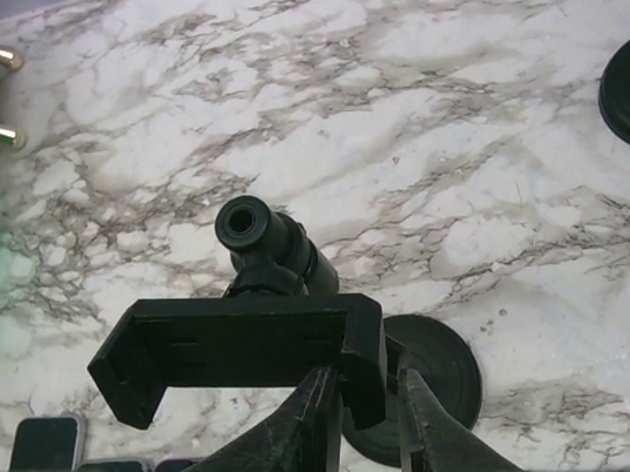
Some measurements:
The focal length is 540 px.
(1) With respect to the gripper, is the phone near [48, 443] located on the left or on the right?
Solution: left
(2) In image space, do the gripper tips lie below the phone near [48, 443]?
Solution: no
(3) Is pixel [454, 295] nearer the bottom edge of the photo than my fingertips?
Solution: no
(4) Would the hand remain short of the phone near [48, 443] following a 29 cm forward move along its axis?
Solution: no
